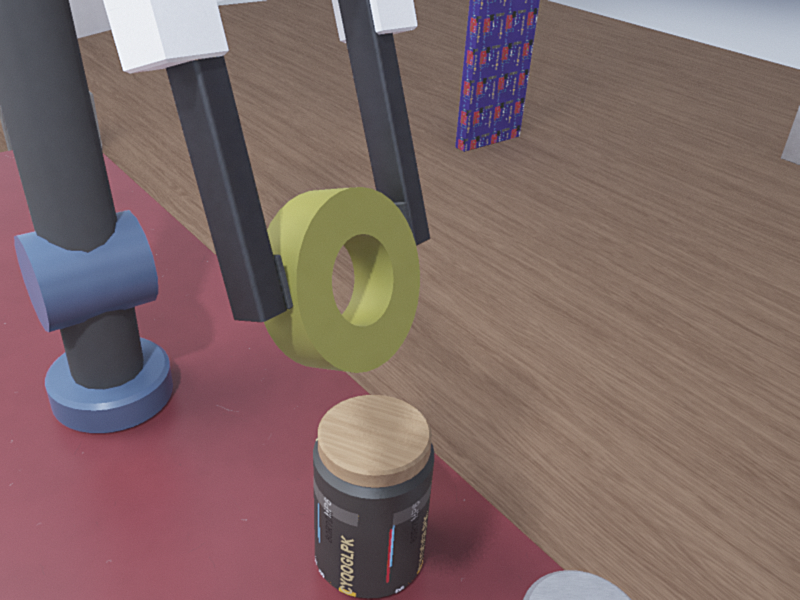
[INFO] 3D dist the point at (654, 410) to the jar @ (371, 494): 1.369 m
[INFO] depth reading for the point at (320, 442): 0.494 m
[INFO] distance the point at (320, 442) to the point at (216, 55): 0.330 m
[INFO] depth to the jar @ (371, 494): 0.481 m
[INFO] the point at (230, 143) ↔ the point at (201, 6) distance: 0.037 m
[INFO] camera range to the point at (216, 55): 0.207 m
